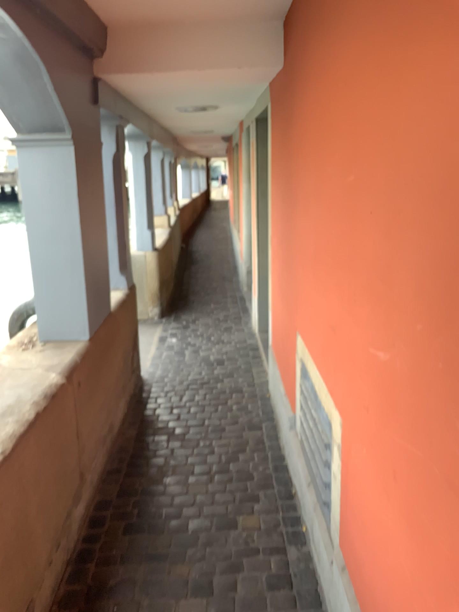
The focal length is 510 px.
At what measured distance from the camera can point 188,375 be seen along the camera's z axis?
13.1 ft

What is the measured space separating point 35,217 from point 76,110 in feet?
1.73

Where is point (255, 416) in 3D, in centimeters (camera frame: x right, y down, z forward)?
(17, 74, 327)

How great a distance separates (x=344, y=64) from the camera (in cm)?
144

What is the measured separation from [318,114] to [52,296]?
4.94 feet

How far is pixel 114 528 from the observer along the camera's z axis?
7.38 feet

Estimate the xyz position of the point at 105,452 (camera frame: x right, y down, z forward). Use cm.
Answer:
(-65, 81, 272)

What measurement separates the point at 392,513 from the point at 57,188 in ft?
6.45

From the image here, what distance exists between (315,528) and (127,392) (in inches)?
65.3

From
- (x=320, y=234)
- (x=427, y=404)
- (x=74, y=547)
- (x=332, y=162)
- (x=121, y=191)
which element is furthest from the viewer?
(x=121, y=191)

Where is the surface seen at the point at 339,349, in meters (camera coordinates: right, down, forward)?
(0.36, 0.16, 1.64)

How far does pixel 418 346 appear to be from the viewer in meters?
0.93

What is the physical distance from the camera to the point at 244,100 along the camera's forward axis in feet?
12.7

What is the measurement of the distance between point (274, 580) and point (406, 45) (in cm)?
182

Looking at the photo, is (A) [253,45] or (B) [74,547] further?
(A) [253,45]

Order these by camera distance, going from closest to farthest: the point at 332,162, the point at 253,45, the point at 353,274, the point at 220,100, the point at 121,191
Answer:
the point at 353,274
the point at 332,162
the point at 253,45
the point at 121,191
the point at 220,100

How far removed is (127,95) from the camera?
3.22 meters

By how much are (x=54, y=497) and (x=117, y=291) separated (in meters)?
1.73

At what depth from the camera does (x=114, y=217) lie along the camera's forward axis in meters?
3.39

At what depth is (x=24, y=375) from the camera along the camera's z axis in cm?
208

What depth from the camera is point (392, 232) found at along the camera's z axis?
108cm

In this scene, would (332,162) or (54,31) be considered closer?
(332,162)

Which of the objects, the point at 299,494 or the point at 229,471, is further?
the point at 229,471
